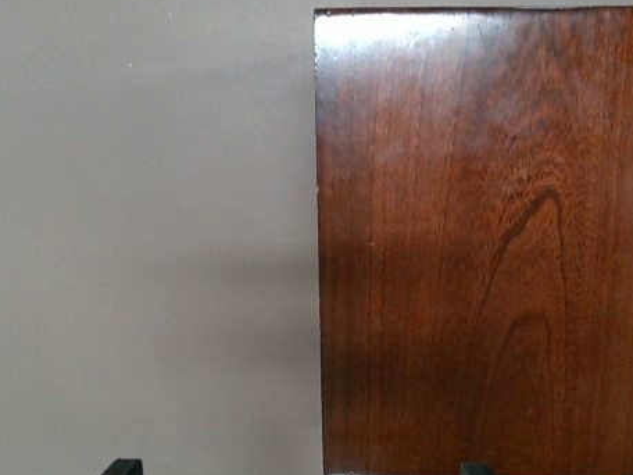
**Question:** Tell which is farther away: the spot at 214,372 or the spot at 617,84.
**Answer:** spot at 214,372

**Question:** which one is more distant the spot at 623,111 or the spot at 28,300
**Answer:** spot at 28,300

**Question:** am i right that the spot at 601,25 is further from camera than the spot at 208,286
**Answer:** no

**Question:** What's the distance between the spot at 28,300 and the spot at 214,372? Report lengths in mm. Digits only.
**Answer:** 228

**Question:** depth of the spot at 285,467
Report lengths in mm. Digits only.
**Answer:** 651

